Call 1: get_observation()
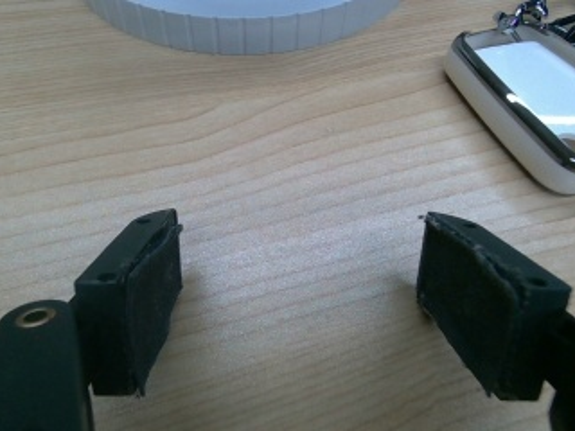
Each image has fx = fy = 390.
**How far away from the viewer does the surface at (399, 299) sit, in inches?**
About 4.2 inches.

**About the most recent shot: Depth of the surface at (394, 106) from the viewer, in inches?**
About 5.6 inches.

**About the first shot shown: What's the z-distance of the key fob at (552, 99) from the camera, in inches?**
About 5.0 inches.

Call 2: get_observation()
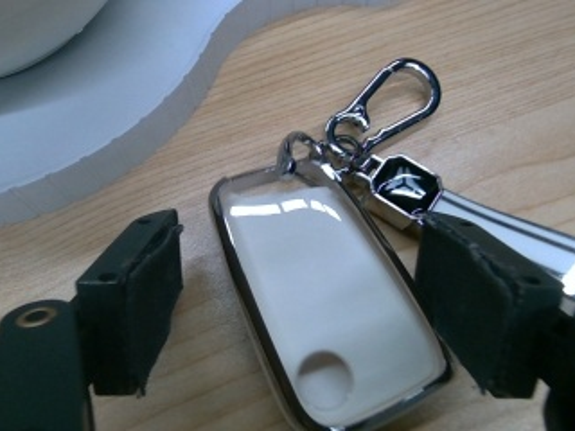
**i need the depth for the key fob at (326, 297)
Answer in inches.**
About 3.6 inches.

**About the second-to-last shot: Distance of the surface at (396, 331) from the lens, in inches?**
About 4.0 inches.

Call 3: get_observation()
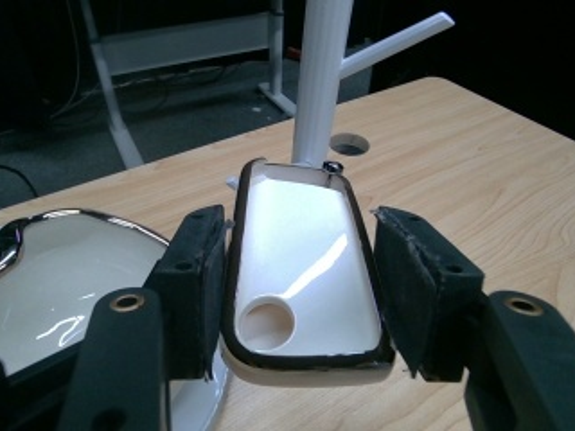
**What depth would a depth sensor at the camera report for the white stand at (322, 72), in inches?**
About 7.1 inches.

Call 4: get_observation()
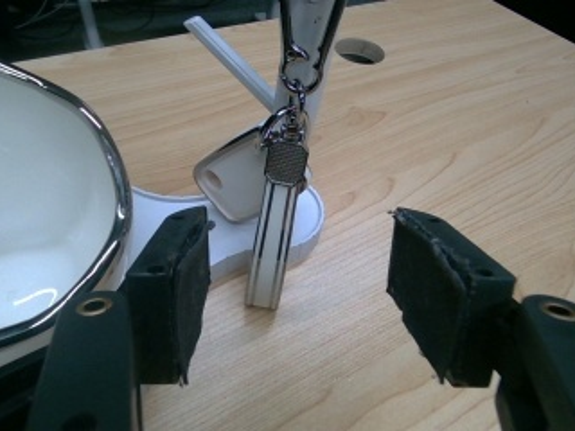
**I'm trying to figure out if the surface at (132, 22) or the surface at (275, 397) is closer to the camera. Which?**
The surface at (275, 397).

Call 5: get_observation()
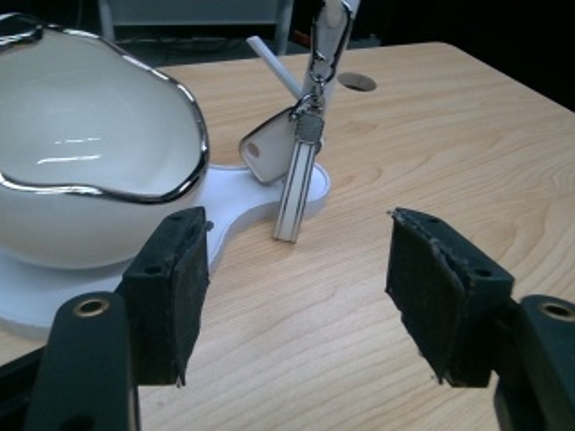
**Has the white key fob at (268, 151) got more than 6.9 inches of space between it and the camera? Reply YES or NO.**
YES.

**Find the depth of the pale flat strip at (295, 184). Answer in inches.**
About 10.1 inches.

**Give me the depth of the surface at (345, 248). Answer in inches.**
About 11.3 inches.

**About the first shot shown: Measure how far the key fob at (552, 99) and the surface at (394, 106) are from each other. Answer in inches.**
About 1.9 inches.

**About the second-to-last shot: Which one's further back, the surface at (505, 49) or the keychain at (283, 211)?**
The surface at (505, 49).

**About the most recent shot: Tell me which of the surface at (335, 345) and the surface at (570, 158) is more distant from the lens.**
The surface at (570, 158).

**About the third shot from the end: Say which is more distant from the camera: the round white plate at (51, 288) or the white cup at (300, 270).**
The round white plate.

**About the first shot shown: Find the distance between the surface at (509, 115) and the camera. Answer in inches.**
About 5.0 inches.

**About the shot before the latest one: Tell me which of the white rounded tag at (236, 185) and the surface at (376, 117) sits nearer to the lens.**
The white rounded tag at (236, 185).

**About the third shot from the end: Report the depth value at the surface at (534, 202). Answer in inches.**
About 16.6 inches.

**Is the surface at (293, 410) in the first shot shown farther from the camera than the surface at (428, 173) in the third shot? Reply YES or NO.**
NO.

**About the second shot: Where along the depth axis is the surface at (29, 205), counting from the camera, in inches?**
About 4.2 inches.

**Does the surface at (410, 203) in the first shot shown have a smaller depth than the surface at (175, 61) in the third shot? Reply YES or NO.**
YES.

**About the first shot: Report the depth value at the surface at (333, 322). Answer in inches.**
About 4.0 inches.

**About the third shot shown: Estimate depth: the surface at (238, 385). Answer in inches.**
About 10.4 inches.

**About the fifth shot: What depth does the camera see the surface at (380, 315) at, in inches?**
About 9.9 inches.

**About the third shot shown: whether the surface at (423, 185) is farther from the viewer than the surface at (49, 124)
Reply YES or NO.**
NO.

